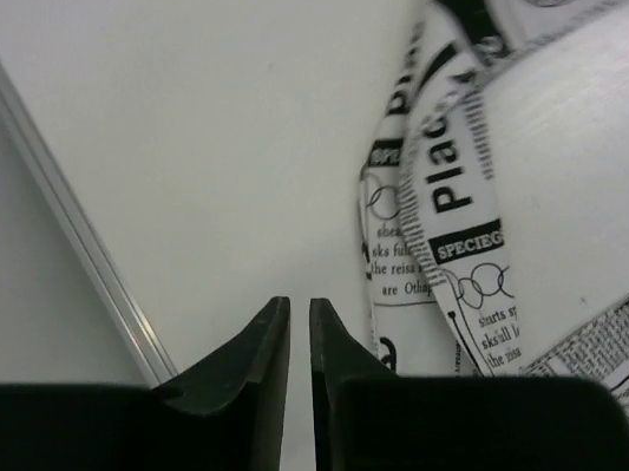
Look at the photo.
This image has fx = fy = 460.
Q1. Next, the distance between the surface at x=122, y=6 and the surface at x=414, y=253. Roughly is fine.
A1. 26 centimeters

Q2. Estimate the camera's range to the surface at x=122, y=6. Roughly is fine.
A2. 32 centimeters

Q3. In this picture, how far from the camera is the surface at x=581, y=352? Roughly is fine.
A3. 25 centimeters

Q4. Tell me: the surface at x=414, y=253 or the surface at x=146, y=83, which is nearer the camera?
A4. The surface at x=414, y=253

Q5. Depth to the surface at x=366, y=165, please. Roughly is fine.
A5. 28 centimeters

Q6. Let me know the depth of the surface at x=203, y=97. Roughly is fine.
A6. 31 centimeters

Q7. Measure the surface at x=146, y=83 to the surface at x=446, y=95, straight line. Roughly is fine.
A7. 20 centimeters

